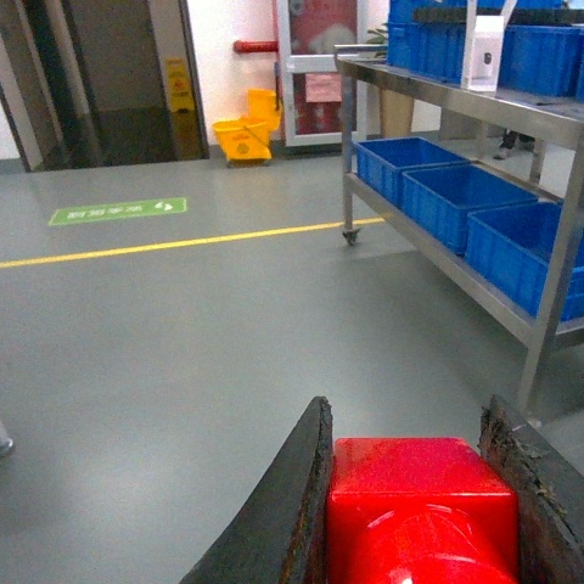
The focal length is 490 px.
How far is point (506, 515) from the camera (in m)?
0.08
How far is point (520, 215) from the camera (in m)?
1.60
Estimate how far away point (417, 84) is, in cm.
161.0
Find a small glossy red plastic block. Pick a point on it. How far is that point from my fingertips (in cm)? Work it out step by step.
Where the fingertips would meet: at (405, 414), depth ≈ 10.1 cm
Small glossy red plastic block: at (421, 514), depth ≈ 7.8 cm
Forward = object depth - fingertip depth = 7.8 - 10.1 = -2.3 cm
Right of the fingertips ≈ 0.1 cm
Down from the fingertips ≈ 1.1 cm
Distance = sqrt(forward^2 + right^2 + down^2) = sqrt((-2.3)^2 + 0.1^2 + 1.1^2) = 2.6 cm
